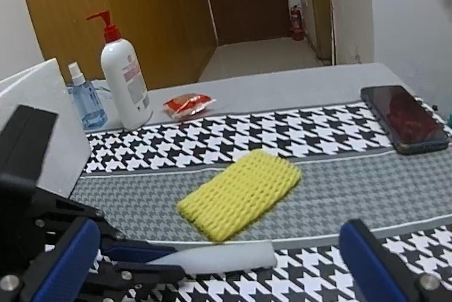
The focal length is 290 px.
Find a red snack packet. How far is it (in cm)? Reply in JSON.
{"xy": [187, 104], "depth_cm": 44.7}
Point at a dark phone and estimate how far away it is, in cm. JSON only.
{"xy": [412, 130], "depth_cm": 29.2}
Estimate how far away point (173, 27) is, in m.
2.273
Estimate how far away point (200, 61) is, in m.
3.003
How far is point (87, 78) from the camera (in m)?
1.596
